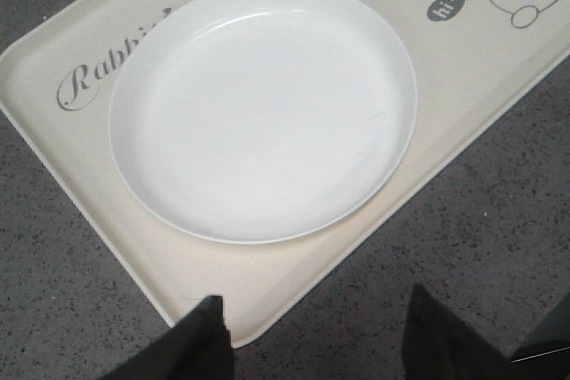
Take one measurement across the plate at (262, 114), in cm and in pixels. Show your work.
Real size ≈ 18.3 cm
Edges: (108, 121), (414, 121)
Apparent size = 414 − 108 = 306 px
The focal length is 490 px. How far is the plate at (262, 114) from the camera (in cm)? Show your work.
Depth = focal length × real size ÷ apparent size = 490 × 18.3 ÷ 306 = 29.3 cm
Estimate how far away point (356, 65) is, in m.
0.320
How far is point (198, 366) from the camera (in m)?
0.092
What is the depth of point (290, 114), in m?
0.311
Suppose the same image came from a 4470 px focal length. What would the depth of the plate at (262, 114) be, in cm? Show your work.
Depth = focal length × real size ÷ apparent size = 4470 × 18.3 ÷ 306 = 267.3 cm
